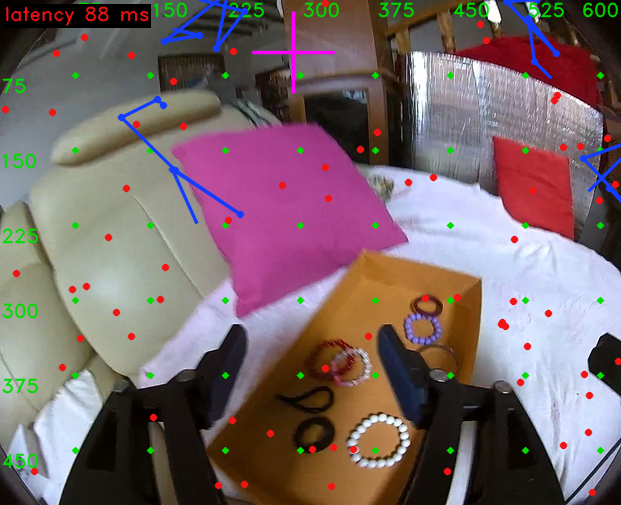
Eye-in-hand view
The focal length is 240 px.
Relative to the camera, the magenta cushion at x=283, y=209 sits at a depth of 37.6 cm.
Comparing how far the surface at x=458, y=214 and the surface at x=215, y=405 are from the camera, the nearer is the surface at x=215, y=405.
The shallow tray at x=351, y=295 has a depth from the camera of 37.8 cm.
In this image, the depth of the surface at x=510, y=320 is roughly 28.1 cm.
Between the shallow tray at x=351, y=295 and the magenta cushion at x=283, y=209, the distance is 17.7 cm.
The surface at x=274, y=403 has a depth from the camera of 24.1 cm.
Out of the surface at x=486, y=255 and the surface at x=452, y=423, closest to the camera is the surface at x=452, y=423.
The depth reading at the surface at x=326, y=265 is 40.2 cm.
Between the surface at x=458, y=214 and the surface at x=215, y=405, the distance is 65.7 cm.
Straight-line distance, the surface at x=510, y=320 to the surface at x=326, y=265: 33.5 cm.
